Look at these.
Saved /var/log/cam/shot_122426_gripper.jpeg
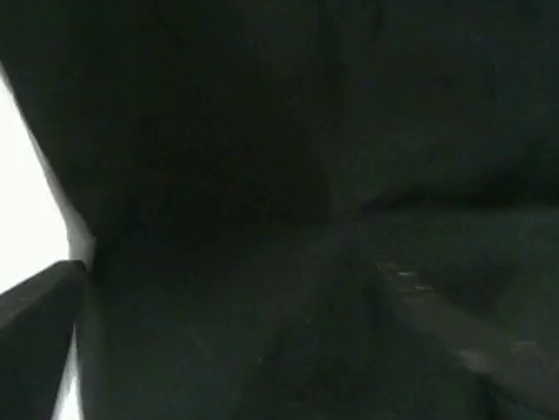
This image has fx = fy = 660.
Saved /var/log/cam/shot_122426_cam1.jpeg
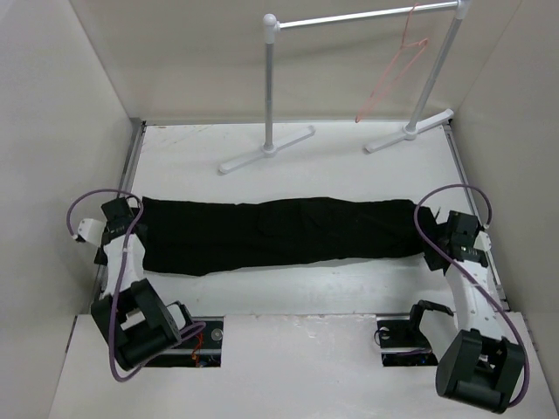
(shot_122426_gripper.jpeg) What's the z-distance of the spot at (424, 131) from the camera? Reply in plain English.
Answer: The distance between the lens and the spot at (424, 131) is 0.177 m.
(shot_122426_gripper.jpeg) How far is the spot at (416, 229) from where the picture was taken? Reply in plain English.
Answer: The spot at (416, 229) is at a depth of 0.180 m.
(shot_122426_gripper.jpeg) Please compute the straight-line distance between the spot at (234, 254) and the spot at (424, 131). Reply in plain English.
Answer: The direct distance between the spot at (234, 254) and the spot at (424, 131) works out to 0.061 m.
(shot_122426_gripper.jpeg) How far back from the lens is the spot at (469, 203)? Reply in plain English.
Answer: The spot at (469, 203) is at a depth of 0.182 m.
